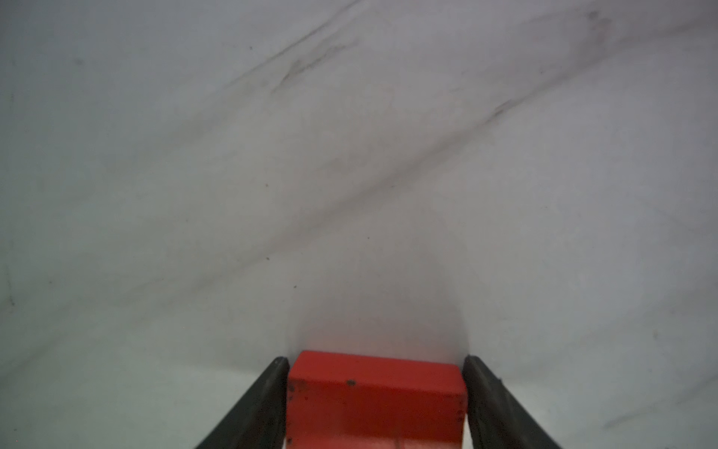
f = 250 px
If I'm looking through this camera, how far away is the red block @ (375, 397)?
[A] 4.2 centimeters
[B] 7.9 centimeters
B
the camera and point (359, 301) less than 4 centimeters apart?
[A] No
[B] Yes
A
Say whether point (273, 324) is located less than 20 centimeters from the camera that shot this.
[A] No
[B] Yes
B
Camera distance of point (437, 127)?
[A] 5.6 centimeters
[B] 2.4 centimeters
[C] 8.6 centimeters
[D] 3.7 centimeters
C
